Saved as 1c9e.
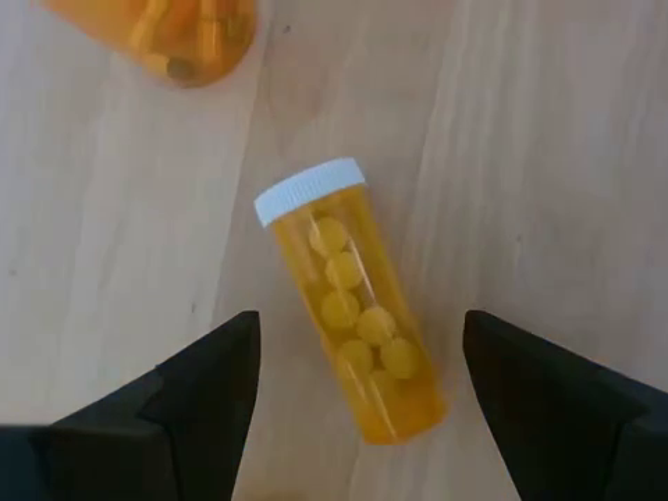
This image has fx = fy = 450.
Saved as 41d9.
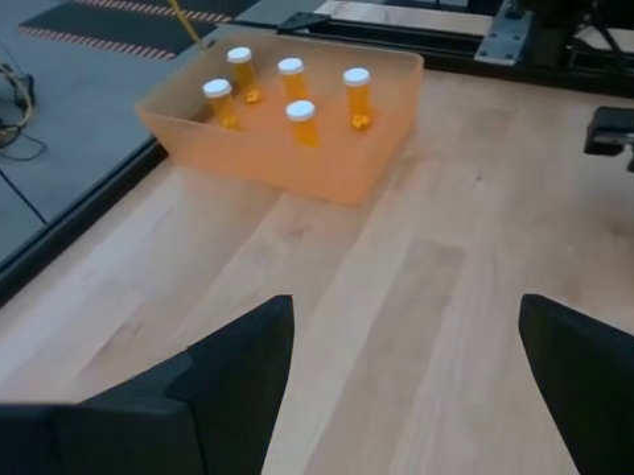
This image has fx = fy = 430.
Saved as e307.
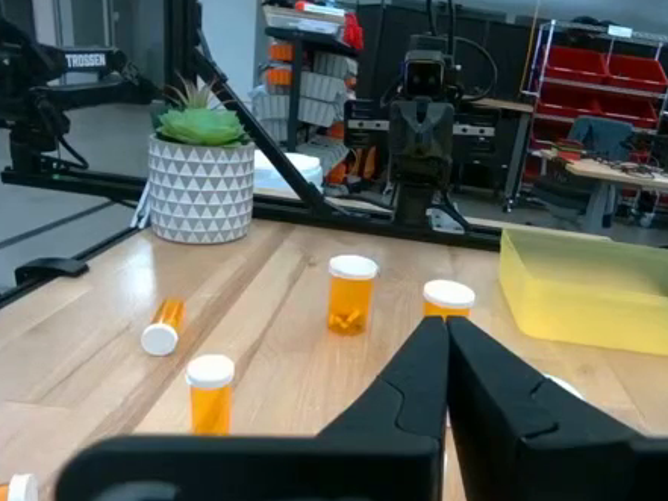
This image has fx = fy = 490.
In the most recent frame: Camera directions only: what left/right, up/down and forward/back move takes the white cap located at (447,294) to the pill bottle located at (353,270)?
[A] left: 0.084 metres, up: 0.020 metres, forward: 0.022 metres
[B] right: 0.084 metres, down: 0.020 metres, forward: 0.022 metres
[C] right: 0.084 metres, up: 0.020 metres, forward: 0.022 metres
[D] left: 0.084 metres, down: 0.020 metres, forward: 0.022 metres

[A]

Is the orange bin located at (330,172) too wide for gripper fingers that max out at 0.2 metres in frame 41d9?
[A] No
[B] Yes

[B]

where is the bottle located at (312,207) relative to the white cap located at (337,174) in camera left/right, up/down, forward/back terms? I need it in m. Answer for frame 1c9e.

Left: 0.006 metres, down: 0.008 metres, back: 0.001 metres

